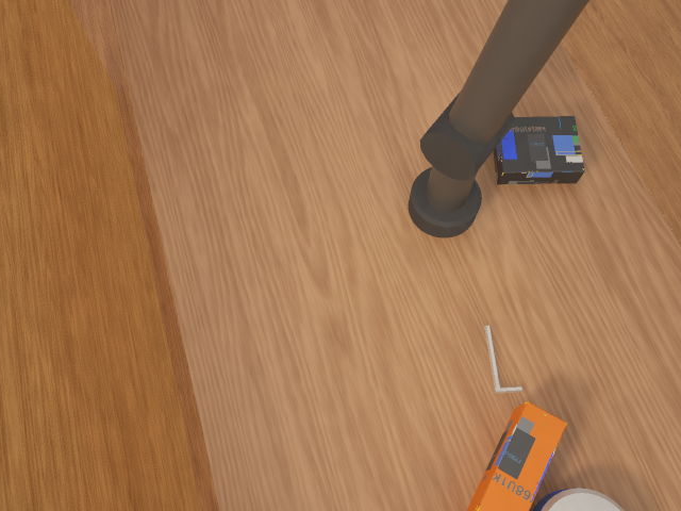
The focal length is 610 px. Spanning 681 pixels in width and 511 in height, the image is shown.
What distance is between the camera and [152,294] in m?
1.333

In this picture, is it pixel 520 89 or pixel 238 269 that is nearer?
pixel 520 89

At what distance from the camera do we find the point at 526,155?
670 mm

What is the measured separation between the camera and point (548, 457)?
53.3 cm

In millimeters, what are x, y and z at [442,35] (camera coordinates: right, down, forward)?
(126, -274, 769)

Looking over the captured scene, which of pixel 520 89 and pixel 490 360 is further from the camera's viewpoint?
pixel 490 360

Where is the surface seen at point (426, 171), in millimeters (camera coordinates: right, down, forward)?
(90, -89, 654)

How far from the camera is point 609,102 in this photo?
1582mm

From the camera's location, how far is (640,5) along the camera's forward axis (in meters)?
1.703

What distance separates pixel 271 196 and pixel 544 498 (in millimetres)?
403

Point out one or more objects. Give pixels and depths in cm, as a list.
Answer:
- hex key (495, 368): 60.3 cm
- box (540, 152): 67.2 cm

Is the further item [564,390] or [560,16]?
[564,390]

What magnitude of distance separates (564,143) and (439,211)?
0.539 ft

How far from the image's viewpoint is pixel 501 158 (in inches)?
26.35

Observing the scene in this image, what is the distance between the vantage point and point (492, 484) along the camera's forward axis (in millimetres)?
524

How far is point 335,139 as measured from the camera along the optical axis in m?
0.711

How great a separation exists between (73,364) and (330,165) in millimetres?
402

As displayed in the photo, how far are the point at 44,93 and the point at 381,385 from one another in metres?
0.727
